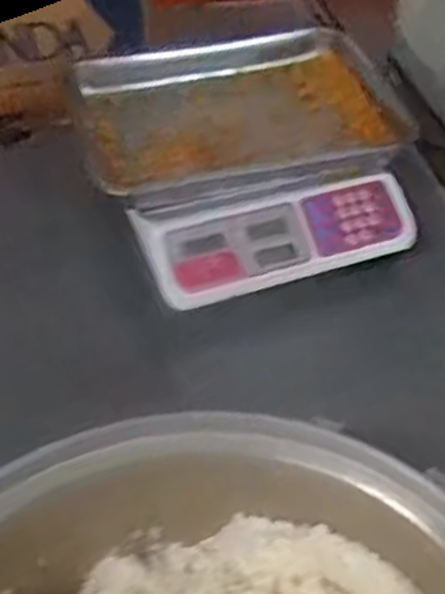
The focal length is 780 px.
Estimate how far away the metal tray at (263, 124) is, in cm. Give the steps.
Edges: (79, 135), (384, 83)
True size ~ 38.9 cm
Size in the image = sqrt((384 - 79)**2 + (135 - 83)**2) = 309 px
Depth = focal length * true size / size in the image = 780 * 38.9 / 309 = 98.2 cm
